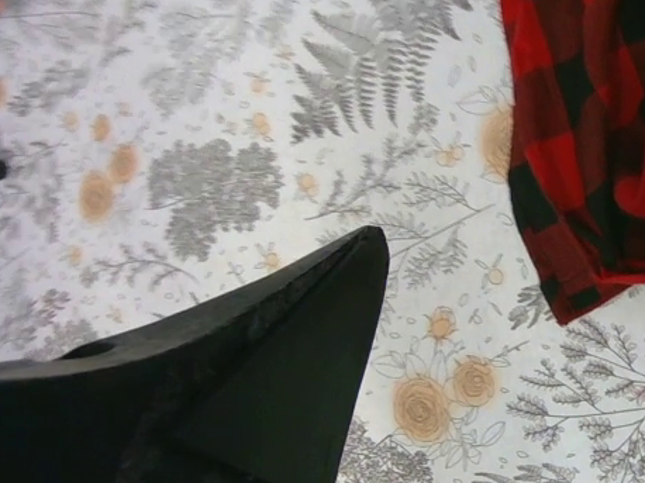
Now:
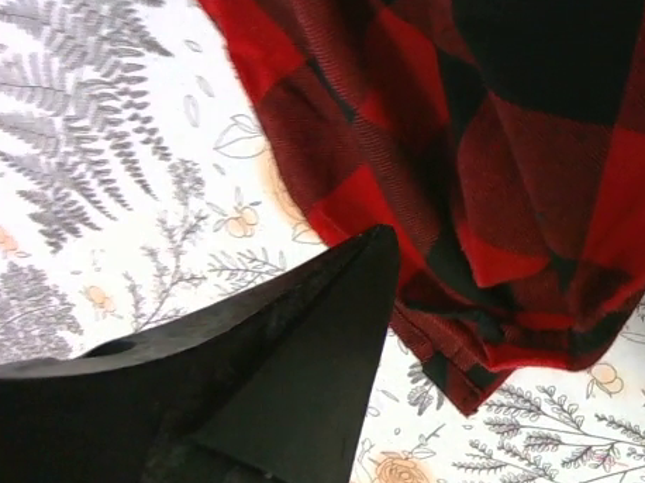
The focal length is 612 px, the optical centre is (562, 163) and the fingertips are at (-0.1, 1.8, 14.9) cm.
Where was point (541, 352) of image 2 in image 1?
[644, 275]
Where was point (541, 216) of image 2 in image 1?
out of view
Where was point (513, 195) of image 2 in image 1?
out of view
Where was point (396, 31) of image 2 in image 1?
[624, 60]
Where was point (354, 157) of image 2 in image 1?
[562, 126]
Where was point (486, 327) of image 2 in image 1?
[606, 254]
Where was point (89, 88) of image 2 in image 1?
[390, 44]
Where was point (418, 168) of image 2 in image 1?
[610, 137]
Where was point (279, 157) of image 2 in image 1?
[517, 112]
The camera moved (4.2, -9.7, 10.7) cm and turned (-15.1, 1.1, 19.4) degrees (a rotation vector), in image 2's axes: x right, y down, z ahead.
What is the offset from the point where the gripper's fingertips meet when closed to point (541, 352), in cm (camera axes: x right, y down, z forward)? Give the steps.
Match in image 1: (644, 275)
Lens distortion: small
Without the rotation = (644, 275) rotated by (15.1, -1.1, -19.4) degrees = (637, 84)
Disparity in y = 84 − 352 = -268 px
Pixels from centre = 84 − 163 = -79 px
Depth = (focal length × move down − pixels from centre × move ahead) / disparity = (612 × (-9.7) − (-79) × 10.7) / (-268) = (-5936.4 − (-845.3)) / (-268) = -5091.1 / (-268) = 19.0 cm
Right of the camera = (x − centre x) × depth / focal length = (541 − 562) × 19.0 / 612 = -0.7 cm
Down from the camera = (y − centre y) × depth / focal length = (352 − 163) × 19.0 / 612 = 5.9 cm
Offset = (right, down, depth) − fingertips = (-0.7, 5.9, 19.0) − (-0.1, 1.8, 14.9) = (-0.6, 4.1, 4.1) cm
Would the fingertips close on that exact spot? no
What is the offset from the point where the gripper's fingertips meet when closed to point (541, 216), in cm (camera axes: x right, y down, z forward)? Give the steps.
Match in image 1: out of view, so can't triangulate
Depth ≈ 15.1 cm
Right of the camera = (x − centre x) × depth / focal length = (541 − 562) × 15.1 / 612 = -0.5 cm
Down from the camera = (y − centre y) × depth / focal length = (216 − 163) × 15.1 / 612 = 1.3 cm
Offset = (right, down, depth) − fingertips = (-0.5, 1.3, 15.1) − (-0.1, 1.8, 14.9) = (-0.4, -0.5, 0.2) cm
Would the fingertips close on that exact spot? maybe
